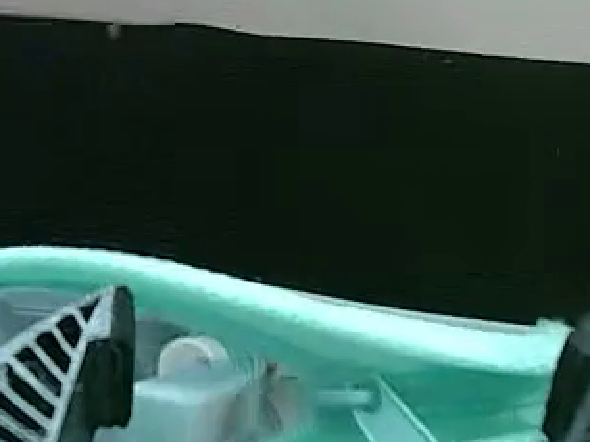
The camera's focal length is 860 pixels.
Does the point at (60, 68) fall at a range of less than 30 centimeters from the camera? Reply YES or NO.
NO
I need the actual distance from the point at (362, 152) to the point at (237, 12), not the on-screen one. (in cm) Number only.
11.9
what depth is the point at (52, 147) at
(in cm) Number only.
44.9
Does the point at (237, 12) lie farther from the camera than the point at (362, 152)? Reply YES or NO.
YES
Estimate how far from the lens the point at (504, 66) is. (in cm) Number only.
41.0
